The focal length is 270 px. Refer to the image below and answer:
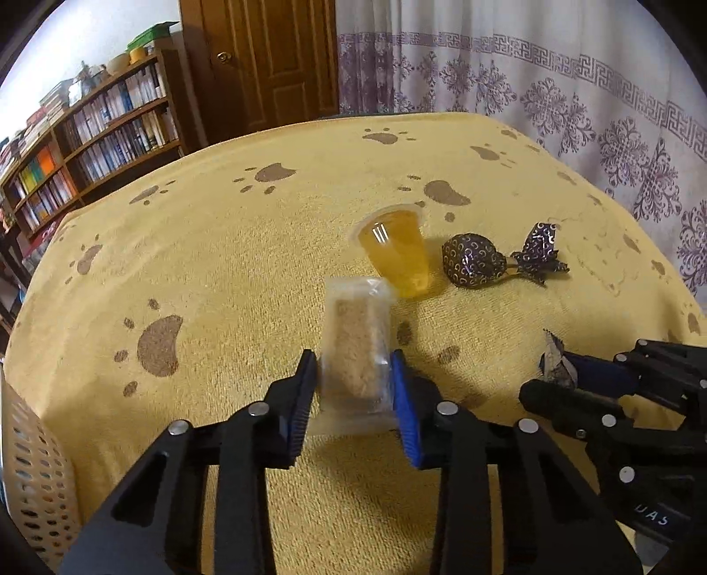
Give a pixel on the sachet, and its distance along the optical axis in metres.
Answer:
(557,361), 0.087 metres

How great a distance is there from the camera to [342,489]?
93mm

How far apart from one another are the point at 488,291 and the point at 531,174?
0.733 feet

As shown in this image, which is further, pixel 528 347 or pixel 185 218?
pixel 185 218

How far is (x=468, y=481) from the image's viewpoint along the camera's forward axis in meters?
0.05

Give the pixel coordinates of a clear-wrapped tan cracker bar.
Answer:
(356, 350)

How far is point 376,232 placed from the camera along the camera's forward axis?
0.15m

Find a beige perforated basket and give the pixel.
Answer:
(31, 478)

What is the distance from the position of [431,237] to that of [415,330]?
0.253 feet

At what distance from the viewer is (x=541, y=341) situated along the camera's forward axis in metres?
0.13

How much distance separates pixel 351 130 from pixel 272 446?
1.194ft

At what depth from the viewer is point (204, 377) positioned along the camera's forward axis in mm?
125

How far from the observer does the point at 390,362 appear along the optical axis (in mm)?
116

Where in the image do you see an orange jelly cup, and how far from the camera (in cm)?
(396, 252), 14.4 cm

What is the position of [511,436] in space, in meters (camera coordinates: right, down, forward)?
(0.049, 0.045, 0.064)

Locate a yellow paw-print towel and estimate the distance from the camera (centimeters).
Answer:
(221, 266), 17.3 centimeters

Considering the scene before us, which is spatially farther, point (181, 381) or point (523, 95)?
point (523, 95)

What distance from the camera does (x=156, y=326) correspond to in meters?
0.14

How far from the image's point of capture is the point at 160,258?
180 mm

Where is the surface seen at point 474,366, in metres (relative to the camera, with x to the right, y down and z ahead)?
(0.063, 0.039, 0.126)

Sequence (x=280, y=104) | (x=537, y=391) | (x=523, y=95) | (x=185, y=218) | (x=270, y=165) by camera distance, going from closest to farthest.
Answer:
(x=537, y=391)
(x=185, y=218)
(x=270, y=165)
(x=523, y=95)
(x=280, y=104)

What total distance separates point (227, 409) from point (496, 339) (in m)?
0.15
